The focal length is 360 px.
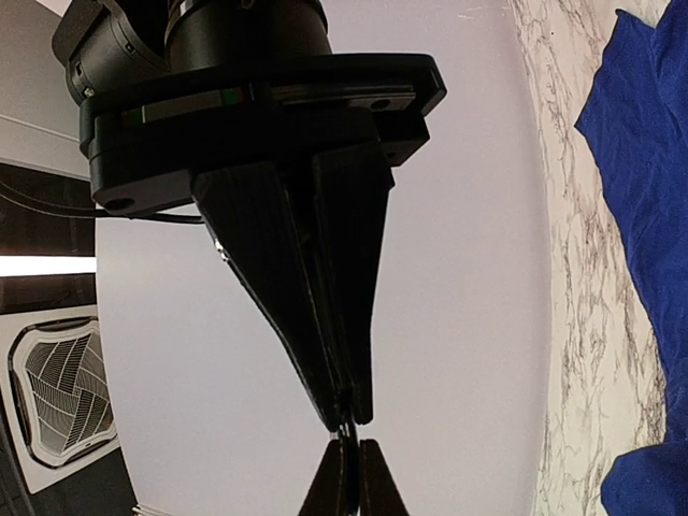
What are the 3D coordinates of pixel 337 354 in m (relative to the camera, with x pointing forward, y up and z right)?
(0.095, -0.024, -0.004)

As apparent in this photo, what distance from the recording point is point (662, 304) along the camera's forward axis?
22.0 cm

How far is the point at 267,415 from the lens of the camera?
0.638 metres

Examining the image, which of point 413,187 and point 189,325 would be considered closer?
point 413,187

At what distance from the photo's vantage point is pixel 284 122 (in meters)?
0.077

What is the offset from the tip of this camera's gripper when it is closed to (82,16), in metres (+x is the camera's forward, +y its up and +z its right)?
(0.010, 0.163, -0.120)

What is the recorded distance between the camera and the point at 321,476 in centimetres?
7.2

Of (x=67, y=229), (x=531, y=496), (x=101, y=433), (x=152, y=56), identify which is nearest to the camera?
(x=152, y=56)

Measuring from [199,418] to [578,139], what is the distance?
0.823 m

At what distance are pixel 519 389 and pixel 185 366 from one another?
0.640 metres

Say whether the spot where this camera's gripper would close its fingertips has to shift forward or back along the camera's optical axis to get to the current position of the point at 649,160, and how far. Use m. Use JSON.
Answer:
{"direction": "forward", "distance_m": 0.133}

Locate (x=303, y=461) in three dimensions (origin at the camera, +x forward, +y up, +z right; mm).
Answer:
(626, -379, -92)

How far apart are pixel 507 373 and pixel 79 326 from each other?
6.933 ft

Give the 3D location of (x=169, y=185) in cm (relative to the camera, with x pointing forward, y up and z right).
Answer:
(7.3, 1.8, -4.1)

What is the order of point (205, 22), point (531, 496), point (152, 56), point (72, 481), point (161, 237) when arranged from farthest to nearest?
1. point (72, 481)
2. point (161, 237)
3. point (531, 496)
4. point (152, 56)
5. point (205, 22)

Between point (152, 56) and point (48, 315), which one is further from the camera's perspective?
point (48, 315)

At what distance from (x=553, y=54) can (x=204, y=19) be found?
50.0 cm

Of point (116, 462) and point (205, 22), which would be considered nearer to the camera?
point (205, 22)

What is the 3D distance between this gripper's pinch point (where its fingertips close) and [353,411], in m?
0.013

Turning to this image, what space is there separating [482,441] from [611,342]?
33.9 centimetres

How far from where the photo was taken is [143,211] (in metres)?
0.081

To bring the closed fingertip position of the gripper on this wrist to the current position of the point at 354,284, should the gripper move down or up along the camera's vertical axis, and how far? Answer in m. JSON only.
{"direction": "up", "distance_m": 0.048}

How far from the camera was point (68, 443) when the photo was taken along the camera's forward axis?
1.391 meters

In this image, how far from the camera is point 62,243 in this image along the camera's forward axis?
1885mm

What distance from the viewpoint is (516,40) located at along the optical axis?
0.525m

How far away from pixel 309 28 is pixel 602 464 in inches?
18.60

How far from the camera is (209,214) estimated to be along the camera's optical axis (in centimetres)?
7.3
